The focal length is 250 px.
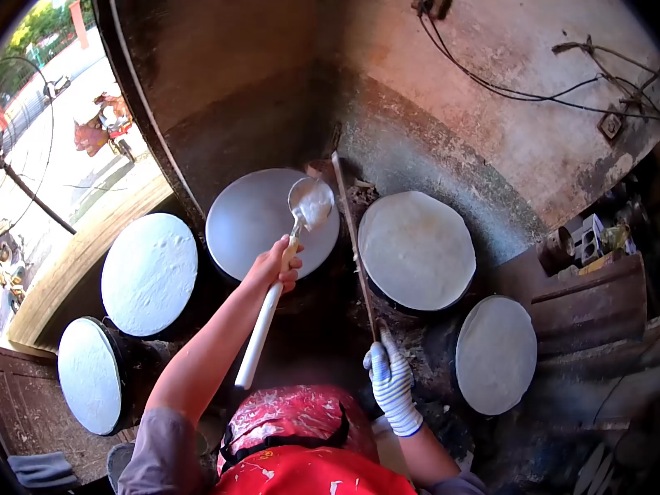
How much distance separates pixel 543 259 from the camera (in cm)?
172.8

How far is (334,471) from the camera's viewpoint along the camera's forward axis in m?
0.21

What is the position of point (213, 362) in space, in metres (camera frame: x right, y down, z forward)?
(-0.157, 0.155, 0.290)

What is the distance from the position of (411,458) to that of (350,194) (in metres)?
1.04

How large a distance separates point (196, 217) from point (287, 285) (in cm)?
105.5

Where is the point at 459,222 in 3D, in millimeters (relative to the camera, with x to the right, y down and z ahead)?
(414, -81, 731)

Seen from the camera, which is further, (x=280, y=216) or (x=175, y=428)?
(x=280, y=216)

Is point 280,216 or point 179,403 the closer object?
point 179,403

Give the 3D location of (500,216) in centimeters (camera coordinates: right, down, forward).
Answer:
(58.8, -11.2, 72.2)

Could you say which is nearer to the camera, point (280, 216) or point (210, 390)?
point (210, 390)

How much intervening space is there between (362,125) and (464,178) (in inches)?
18.35

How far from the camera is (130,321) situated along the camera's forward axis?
526 mm

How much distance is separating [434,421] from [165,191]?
1.53 meters

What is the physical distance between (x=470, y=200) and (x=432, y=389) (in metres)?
0.68

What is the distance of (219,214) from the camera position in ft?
2.19

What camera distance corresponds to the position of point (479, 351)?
22.58 inches

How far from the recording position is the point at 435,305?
24.07 inches

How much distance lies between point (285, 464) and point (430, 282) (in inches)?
21.91

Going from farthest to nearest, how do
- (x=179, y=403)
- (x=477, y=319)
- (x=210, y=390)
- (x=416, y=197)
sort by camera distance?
(x=416, y=197)
(x=477, y=319)
(x=210, y=390)
(x=179, y=403)

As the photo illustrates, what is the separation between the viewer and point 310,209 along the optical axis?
503 mm

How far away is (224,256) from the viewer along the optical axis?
0.63 m

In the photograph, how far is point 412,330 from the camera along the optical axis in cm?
100.9

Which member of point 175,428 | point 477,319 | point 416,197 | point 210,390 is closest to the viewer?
point 175,428
